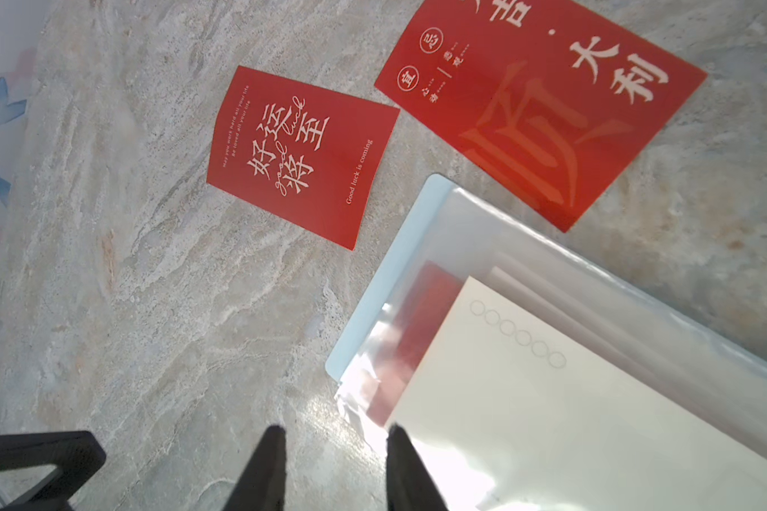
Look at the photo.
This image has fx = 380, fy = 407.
**Exercise: find the lateral displacement from the fingertips to the white-backed card seen at (581, 475).
(a) left 11 cm (b) right 11 cm**
(b)

**Quick one: is the red card seen at (529, 80) leftward of the tool tip?
(a) No (b) Yes**
(a)

**Forward distance along the tool axis, fingertips to the red card seen at (529, 80)?
(a) 16 cm (b) 29 cm (c) 51 cm (d) 9 cm**
(a)

